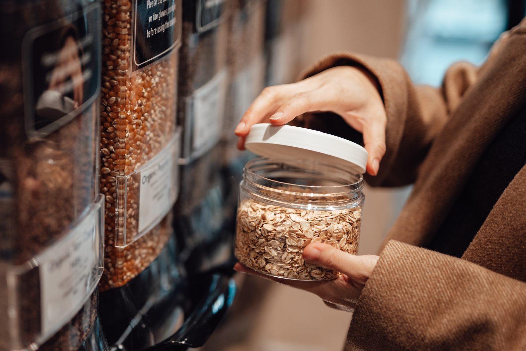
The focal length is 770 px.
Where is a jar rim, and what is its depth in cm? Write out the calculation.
Location: (318, 188)
Edges: (244, 169), (362, 187)
Apparent size = √((362 − 244)² + (187 − 169)²) = 119 px
Physical size ≈ 8.8 cm
Depth = focal length × physical size / apparent size = 770 × 8.8 / 119 = 56.9 cm
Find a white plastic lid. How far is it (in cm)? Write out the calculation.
Location: (305, 145)
Edges: (246, 136), (366, 157)
Apparent size = √((366 − 246)² + (157 − 136)²) = 122 px
Physical size ≈ 8.6 cm
Depth = focal length × physical size / apparent size = 770 × 8.6 / 122 = 54.3 cm
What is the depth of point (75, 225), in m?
0.446
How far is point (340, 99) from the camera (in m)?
0.626
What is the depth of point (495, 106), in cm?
62.6
